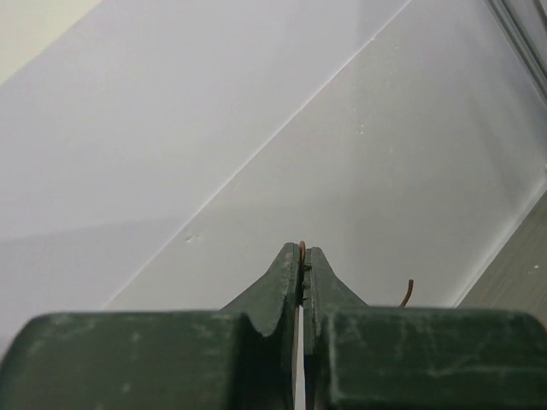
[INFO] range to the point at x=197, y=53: 657 mm
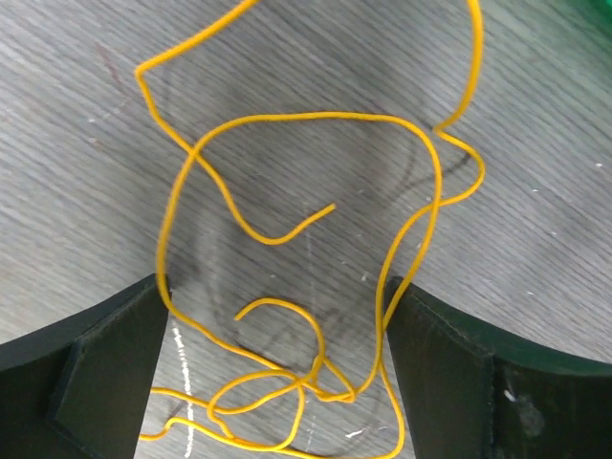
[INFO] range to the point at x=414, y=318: 119 mm
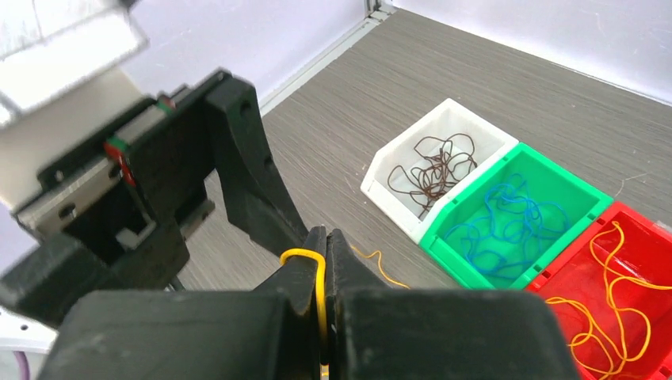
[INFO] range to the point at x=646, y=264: 381 mm
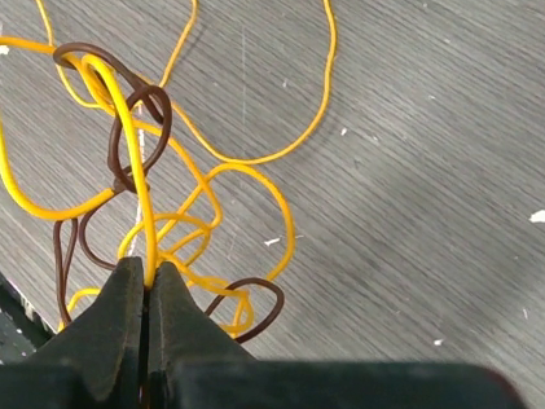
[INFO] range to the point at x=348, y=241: 253 mm
